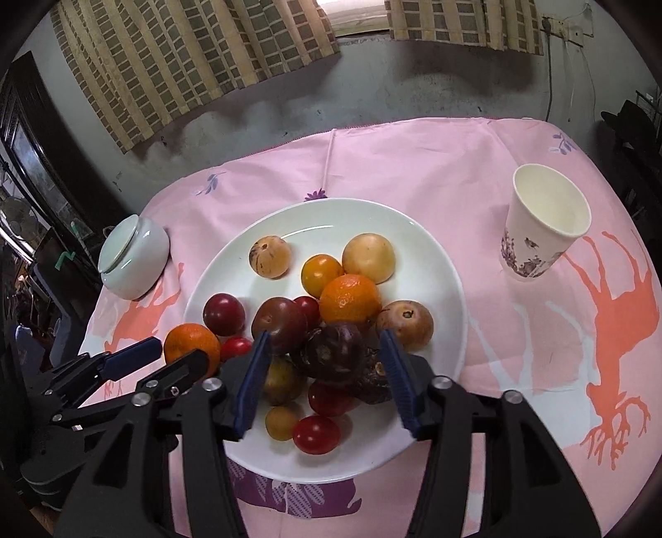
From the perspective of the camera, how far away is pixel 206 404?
0.06 metres

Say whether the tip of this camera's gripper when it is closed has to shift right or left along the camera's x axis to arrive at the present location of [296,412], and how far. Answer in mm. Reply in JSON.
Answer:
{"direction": "left", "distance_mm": 24}

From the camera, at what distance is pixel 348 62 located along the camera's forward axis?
1.886 ft

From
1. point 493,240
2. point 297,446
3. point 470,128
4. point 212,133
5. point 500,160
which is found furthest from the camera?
point 212,133

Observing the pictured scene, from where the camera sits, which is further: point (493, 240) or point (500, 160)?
point (500, 160)

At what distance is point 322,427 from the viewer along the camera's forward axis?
0.14 m

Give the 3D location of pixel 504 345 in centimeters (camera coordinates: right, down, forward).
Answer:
(13.9, 5.9, 15.9)

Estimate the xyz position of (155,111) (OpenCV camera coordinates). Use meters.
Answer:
(-0.607, -0.561, 0.608)

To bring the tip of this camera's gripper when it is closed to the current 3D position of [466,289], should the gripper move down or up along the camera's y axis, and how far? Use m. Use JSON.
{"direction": "up", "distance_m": 0.020}

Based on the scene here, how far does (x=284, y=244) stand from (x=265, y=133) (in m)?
0.76

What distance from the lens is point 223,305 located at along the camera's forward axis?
21.3 centimetres

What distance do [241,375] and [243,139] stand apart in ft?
3.11

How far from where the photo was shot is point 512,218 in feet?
0.50

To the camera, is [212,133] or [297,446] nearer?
[297,446]

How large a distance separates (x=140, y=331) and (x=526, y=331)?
445mm

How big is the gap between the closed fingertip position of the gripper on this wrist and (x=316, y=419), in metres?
0.07

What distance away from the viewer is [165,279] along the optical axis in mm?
319

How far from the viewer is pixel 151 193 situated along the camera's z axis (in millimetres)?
1006

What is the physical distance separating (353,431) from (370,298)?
9.9 centimetres

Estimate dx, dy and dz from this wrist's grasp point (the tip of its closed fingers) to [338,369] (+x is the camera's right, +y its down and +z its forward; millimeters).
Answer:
(5, 22, 15)

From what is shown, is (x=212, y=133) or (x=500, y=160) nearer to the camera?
(x=500, y=160)

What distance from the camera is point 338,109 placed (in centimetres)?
71.9

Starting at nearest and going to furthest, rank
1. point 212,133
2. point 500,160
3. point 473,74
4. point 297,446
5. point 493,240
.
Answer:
point 297,446
point 493,240
point 500,160
point 473,74
point 212,133

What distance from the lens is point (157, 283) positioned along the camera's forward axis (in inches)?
12.67

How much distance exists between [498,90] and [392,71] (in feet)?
1.23

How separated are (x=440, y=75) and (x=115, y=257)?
92.7cm

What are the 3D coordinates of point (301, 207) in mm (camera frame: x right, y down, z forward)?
(-29, -67, 263)
